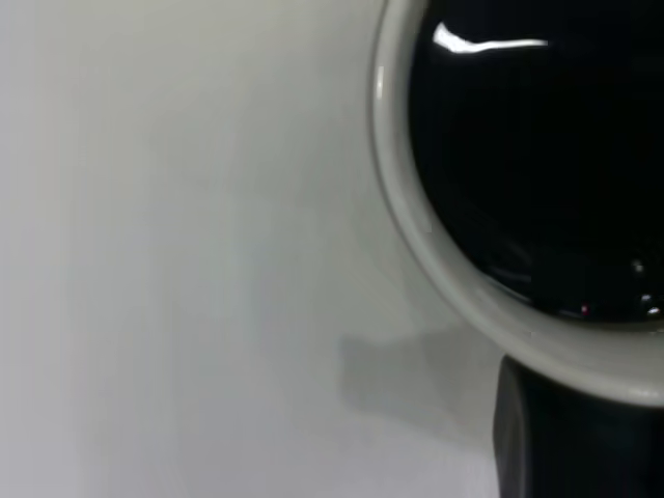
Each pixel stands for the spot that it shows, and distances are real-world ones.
- dist the point at column 348, row 249 to the point at column 33, row 259: 5.3 in
- distance the point at column 51, row 277 to the point at column 127, row 276: 1.4 in
- the point at column 51, row 277 minus the point at column 410, row 438 depth: 1.4 in
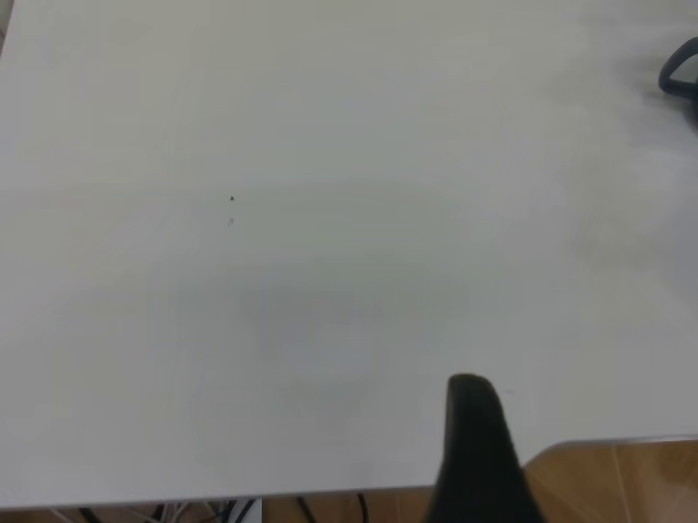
- dist the point at column 137, row 220 to the point at column 489, row 84: 13.1 in
- distance the point at column 28, row 477 to the point at column 566, row 365: 15.3 in
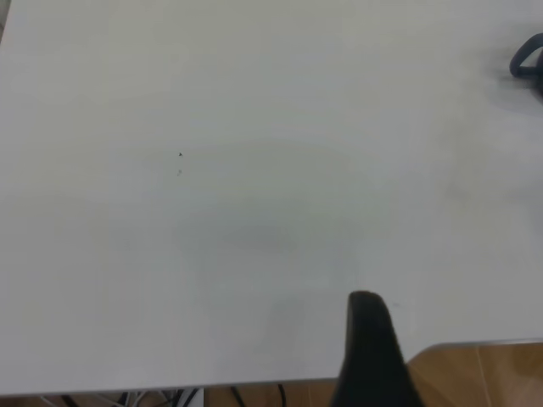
- dist the point at column 103, row 334 to the point at column 369, row 75: 15.7 in
- distance the point at column 148, row 347 to the point at column 396, row 175: 11.8 in
